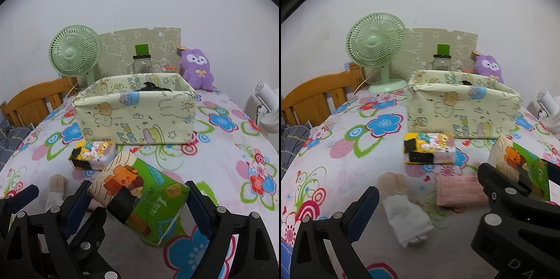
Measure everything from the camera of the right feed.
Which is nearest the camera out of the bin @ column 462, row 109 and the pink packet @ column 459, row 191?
the pink packet
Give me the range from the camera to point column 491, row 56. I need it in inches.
approximately 20.1in
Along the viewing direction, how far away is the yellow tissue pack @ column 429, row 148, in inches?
approximately 7.0in
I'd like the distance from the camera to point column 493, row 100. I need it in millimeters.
approximately 176mm
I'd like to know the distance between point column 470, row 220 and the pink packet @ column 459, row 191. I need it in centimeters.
approximately 3.6cm
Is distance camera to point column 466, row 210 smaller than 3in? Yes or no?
no
